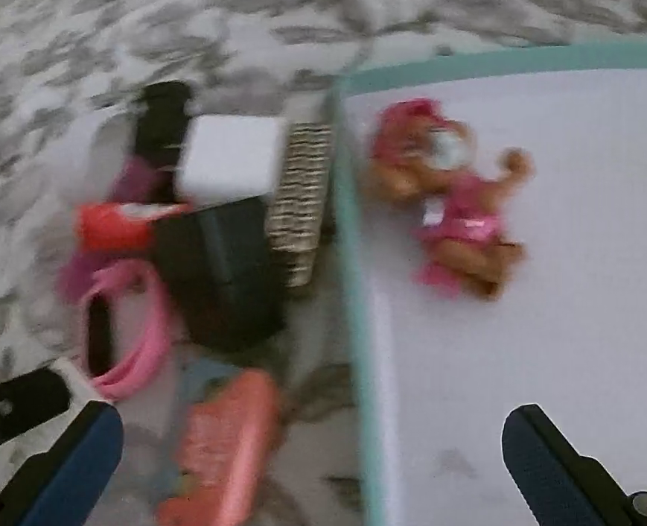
range to the teal-rimmed tray at 583,62:
17.2 cm.
farther of pixel 42,161 and pixel 143,424:
Pixel 42,161.
farther from camera (pixel 231,355 vs pixel 255,474):
Pixel 231,355.
